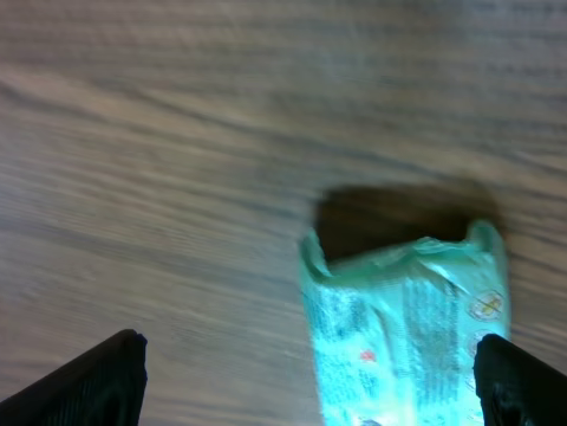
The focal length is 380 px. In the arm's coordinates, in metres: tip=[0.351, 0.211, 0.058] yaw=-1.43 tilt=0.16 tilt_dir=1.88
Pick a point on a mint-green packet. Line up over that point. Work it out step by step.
Mint-green packet: pixel (405, 303)
Going straight down, the gripper lands at: (345, 229)
Gap right in the image ≈ 0.023 m
Gap up in the image ≈ -0.012 m
Image right, in the arm's axes = (cos(yaw), sin(yaw)) = (cos(-1.43), sin(-1.43)) = (0.140, -0.990)
Image up, in the arm's axes = (-sin(yaw), cos(yaw)) = (0.990, 0.140)
Move = gap right × image right + gap up × image up = 0.023 × (0.140, -0.990) + (-0.012) × (0.990, 0.140) = (-0.009, -0.024) m
New position = tip + move = (0.351, 0.211) + (-0.009, -0.024) = (0.342, 0.187) m
Distance to move = √((-0.009)² + (-0.024)²) = 0.026 m
Lined up already (within 0.02 m)? 0.026 ≥ 0.02, so no
